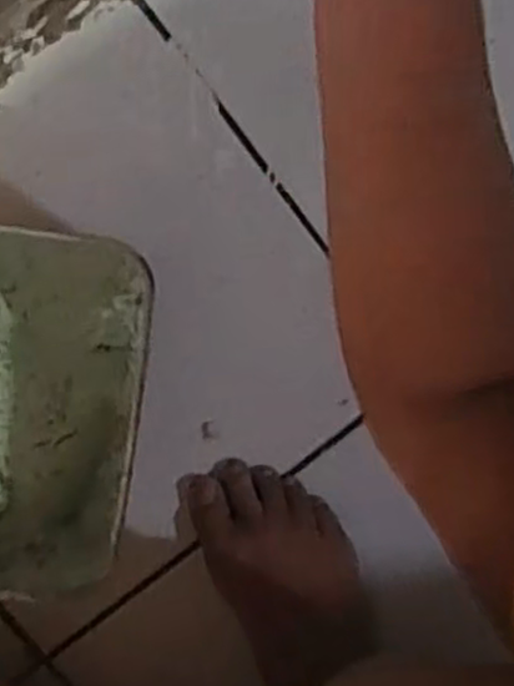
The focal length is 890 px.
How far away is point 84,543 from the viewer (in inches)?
20.35

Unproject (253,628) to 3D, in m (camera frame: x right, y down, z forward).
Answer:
(-0.002, 0.173, 0.550)

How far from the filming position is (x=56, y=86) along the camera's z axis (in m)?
0.517

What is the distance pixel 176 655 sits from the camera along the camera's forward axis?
2.002 feet

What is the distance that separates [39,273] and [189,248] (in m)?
0.098

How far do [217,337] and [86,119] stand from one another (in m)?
0.155

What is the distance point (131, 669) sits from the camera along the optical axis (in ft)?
1.981

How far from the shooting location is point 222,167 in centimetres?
53.4

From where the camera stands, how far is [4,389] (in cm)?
51.3

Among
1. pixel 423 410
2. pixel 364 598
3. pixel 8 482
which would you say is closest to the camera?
pixel 423 410

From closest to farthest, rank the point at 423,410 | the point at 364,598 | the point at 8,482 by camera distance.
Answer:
1. the point at 423,410
2. the point at 8,482
3. the point at 364,598

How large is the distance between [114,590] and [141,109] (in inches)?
11.82

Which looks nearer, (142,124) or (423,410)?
(423,410)

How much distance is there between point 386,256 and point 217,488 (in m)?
0.288

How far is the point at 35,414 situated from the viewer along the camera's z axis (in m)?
0.511

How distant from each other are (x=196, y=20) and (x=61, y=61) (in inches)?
3.25

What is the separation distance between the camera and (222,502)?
552 millimetres

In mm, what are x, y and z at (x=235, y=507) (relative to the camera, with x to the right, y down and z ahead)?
(-14, 100, 550)

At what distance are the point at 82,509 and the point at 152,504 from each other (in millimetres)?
45

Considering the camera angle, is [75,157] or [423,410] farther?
[75,157]

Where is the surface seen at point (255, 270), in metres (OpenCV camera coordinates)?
(-0.001, -0.045, 0.547)

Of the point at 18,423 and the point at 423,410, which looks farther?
the point at 18,423

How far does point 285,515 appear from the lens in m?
0.553
